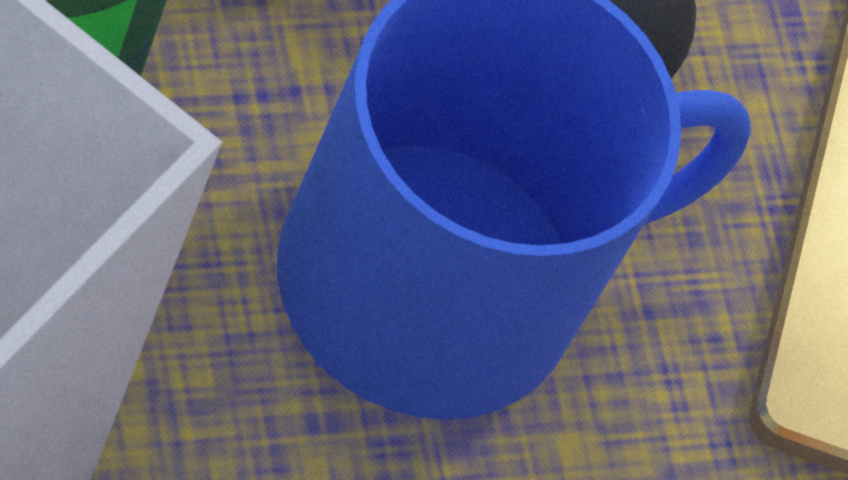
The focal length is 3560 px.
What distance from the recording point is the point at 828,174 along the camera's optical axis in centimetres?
106.9

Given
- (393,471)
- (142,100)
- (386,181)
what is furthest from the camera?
(393,471)

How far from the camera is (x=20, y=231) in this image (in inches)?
33.80

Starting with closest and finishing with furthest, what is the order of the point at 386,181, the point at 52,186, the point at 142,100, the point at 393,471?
the point at 142,100
the point at 52,186
the point at 386,181
the point at 393,471

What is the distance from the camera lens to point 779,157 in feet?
3.552

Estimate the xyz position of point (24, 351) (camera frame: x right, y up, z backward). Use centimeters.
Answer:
(-8.4, -2.4, -75.3)

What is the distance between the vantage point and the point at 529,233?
1.044 meters

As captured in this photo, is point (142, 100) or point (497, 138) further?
point (497, 138)

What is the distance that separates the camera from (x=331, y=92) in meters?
1.055

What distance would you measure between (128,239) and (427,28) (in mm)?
234

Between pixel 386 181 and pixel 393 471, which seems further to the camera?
pixel 393 471

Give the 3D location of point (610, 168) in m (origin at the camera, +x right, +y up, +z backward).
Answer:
(0.052, 0.020, -1.002)

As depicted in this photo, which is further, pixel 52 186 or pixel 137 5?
pixel 137 5

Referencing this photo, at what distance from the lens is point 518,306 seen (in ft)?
3.124

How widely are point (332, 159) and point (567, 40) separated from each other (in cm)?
7.8

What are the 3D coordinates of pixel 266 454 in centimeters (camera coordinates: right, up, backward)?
(-4.4, -6.0, -99.5)

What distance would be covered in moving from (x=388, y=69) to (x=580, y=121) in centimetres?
5.8

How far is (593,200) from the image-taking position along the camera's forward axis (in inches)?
40.06

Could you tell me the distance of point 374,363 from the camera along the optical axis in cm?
99.2

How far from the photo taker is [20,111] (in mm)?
819

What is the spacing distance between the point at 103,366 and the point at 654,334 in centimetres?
24.6

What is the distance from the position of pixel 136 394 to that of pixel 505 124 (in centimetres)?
13.4

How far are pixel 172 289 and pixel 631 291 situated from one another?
137 mm
